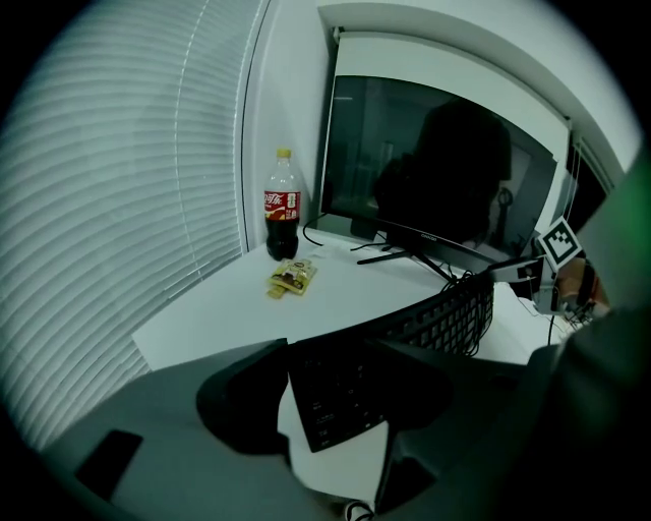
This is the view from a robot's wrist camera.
point (345,176) distance to camera (m): 0.365
point (371,237) depth (from camera) (m): 0.524
point (306,212) depth (from camera) (m): 0.733
